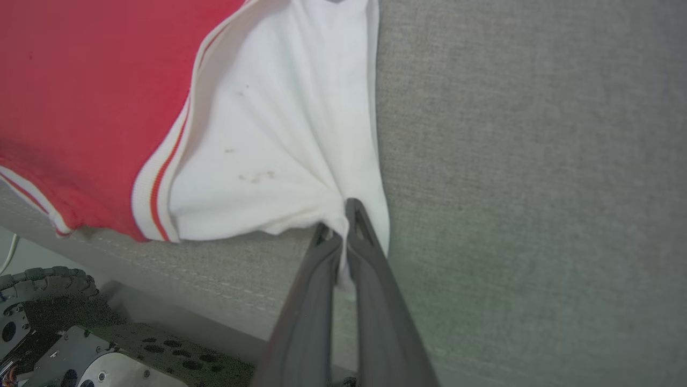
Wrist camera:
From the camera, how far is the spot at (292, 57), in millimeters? ~140 millimeters
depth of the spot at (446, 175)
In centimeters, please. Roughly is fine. ~13 centimeters
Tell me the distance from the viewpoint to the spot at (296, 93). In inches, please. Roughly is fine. ~5 inches
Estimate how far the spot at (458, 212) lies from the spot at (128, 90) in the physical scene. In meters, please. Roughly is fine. ~0.21 meters
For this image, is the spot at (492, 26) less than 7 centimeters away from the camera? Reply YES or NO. NO
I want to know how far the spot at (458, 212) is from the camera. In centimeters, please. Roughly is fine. ~13 centimeters
